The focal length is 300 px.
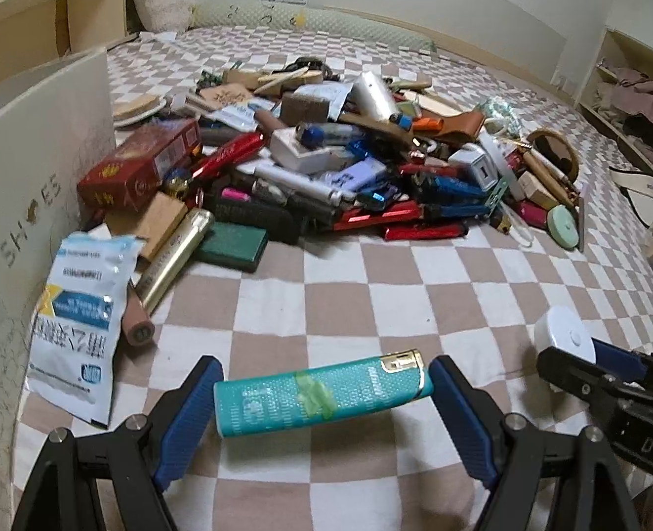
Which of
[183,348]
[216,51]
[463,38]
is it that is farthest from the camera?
[463,38]

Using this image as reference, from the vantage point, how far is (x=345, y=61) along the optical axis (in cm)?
53.0

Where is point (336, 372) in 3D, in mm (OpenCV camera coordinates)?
(4, 39, 106)

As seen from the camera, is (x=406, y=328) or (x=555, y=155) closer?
(x=406, y=328)

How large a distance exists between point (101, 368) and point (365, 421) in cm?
13.0

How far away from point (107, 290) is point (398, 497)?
0.168m

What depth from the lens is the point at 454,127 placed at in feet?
0.950

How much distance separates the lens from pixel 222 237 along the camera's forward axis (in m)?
0.188

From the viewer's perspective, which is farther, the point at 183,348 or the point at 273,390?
the point at 183,348

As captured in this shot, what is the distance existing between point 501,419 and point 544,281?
0.677 ft

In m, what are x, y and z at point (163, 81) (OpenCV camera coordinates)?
(-0.280, -0.324, 0.401)

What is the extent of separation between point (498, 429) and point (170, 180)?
21.8 centimetres

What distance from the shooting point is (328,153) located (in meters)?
0.225

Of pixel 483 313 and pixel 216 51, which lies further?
pixel 216 51

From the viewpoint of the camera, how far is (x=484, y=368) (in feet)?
0.507

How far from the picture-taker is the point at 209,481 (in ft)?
0.319

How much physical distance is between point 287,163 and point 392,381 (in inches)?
6.95

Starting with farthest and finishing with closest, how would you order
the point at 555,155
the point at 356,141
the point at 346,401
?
the point at 555,155
the point at 356,141
the point at 346,401

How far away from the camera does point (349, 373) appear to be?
106mm

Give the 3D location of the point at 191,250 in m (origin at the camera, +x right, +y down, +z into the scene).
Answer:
(-0.083, -0.010, 0.173)

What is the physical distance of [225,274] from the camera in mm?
179

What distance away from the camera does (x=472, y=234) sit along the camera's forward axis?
0.797 ft

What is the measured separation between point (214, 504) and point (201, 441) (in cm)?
3.0
